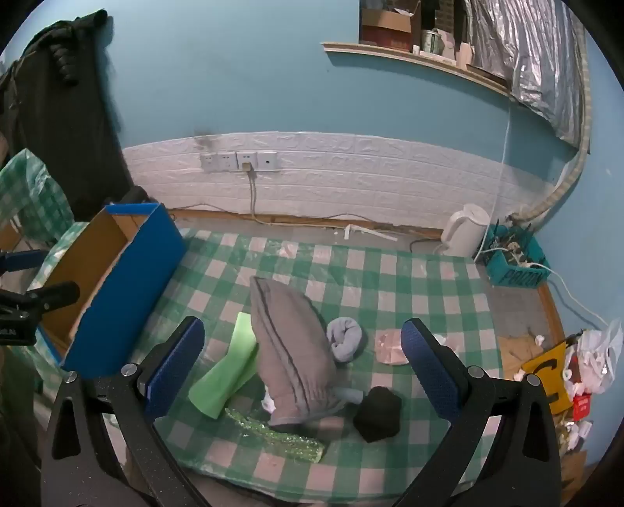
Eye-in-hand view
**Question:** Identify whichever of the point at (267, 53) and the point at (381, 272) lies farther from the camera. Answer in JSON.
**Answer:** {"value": "point at (267, 53)"}

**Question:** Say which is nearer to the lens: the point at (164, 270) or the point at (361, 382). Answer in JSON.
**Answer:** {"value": "point at (361, 382)"}

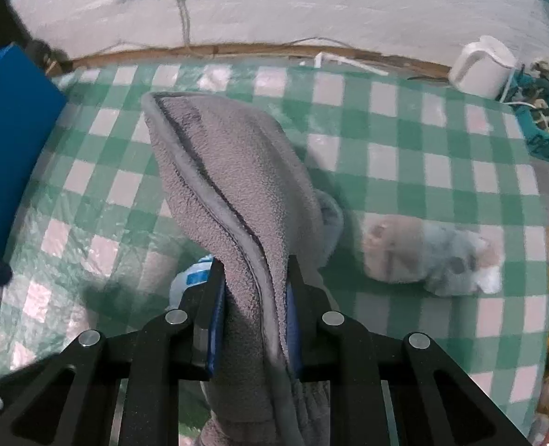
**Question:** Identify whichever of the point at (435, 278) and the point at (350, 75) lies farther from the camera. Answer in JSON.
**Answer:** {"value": "point at (350, 75)"}

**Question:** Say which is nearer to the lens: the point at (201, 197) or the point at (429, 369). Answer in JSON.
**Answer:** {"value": "point at (429, 369)"}

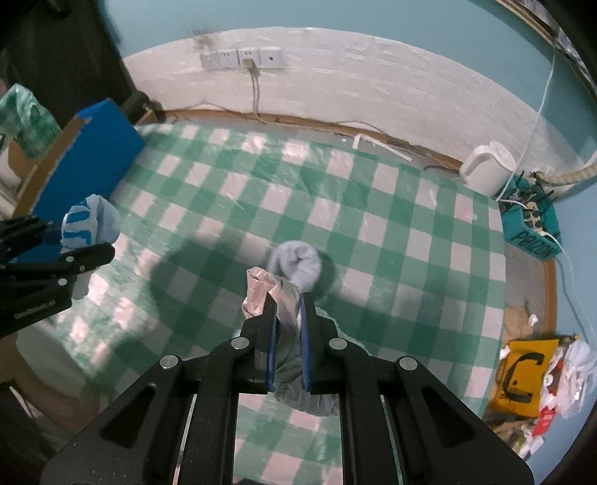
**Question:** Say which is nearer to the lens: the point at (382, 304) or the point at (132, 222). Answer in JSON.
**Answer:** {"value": "point at (382, 304)"}

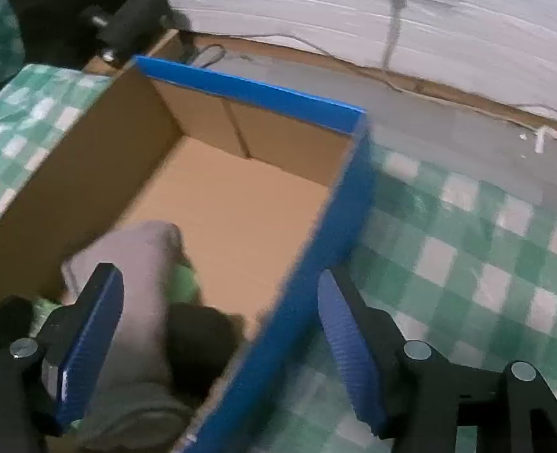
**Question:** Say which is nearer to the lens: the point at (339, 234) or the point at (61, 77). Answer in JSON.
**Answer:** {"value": "point at (339, 234)"}

